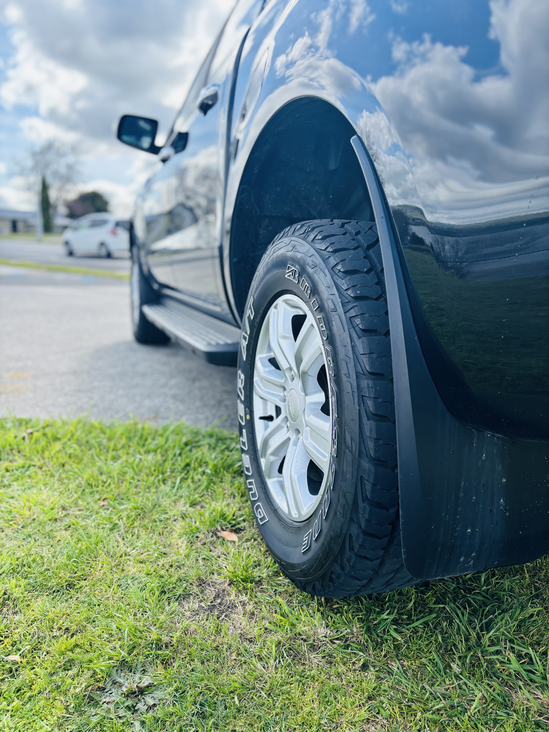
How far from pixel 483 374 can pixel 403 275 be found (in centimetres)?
27

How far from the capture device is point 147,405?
320cm

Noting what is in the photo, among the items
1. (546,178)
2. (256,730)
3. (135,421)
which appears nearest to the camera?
(546,178)

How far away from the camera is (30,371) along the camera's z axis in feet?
12.4

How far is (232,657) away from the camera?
4.47ft

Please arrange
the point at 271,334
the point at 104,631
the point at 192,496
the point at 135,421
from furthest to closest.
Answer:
1. the point at 135,421
2. the point at 192,496
3. the point at 271,334
4. the point at 104,631

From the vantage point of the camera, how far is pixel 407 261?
115cm

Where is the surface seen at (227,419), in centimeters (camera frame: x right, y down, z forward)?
(-26, 30, 303)

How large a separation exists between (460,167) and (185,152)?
2198 millimetres

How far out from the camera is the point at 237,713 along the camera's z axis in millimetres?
1217

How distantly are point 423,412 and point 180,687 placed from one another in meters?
0.86

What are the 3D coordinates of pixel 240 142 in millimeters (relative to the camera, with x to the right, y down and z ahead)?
(-124, -807, 1953)

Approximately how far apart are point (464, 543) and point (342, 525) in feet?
0.90

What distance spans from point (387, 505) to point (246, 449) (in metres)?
0.74

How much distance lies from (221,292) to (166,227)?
118cm

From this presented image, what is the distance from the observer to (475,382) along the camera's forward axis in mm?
1095

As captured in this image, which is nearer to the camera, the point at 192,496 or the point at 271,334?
the point at 271,334

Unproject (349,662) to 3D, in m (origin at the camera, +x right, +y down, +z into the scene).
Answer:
(0.19, 0.74, 1.36)

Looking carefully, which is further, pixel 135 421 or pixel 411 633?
pixel 135 421

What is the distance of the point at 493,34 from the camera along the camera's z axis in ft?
3.04

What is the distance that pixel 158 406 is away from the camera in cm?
319

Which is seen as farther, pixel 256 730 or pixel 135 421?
pixel 135 421

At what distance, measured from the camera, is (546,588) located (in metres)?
1.57
